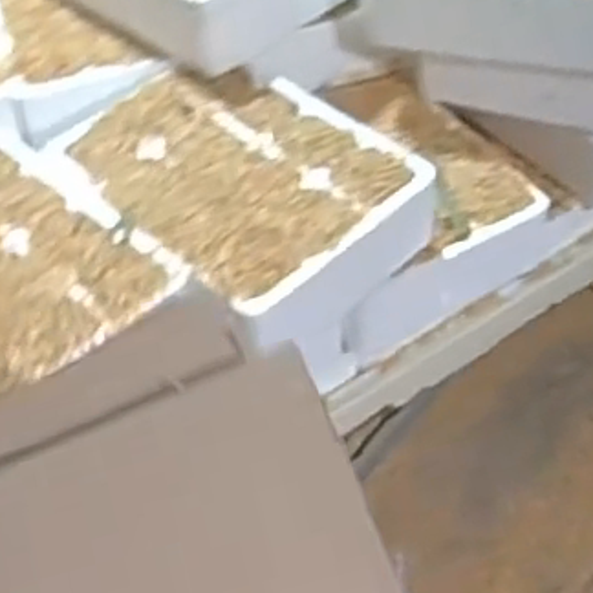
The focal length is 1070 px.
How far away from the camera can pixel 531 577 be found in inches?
63.52

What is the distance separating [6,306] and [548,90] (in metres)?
0.47

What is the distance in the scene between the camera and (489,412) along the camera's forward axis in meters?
1.72

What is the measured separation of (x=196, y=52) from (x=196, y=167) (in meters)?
0.11

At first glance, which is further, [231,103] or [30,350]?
[231,103]

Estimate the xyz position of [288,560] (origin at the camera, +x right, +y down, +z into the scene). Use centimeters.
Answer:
(-0.3, 9.1, 37.3)

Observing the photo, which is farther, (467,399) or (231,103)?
(467,399)

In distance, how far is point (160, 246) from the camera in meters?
0.72

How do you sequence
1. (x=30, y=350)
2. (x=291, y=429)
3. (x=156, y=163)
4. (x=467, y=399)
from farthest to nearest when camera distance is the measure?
(x=467, y=399) → (x=156, y=163) → (x=30, y=350) → (x=291, y=429)

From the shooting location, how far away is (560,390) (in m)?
1.80

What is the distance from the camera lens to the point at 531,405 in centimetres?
177.3

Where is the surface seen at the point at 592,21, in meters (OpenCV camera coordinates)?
(0.216, -0.202, 0.785)

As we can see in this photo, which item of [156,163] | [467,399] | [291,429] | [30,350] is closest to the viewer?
[291,429]

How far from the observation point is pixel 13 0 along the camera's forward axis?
0.94 m

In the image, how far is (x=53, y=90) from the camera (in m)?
0.86

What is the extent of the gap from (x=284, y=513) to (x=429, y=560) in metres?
1.29

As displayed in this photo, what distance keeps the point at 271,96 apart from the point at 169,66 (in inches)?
3.63

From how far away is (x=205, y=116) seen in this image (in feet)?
2.63

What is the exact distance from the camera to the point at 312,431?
15.04 inches

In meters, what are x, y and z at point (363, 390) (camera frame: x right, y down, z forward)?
(0.054, 0.077, 0.880)

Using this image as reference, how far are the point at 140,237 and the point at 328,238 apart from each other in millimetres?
128

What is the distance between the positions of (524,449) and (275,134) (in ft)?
3.54
